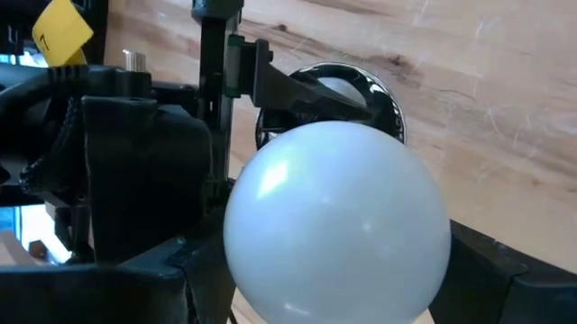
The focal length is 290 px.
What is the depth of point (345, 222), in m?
0.067
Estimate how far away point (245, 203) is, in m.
0.075
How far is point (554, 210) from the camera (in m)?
0.168
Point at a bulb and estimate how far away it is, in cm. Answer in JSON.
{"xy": [337, 232], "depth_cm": 6.7}
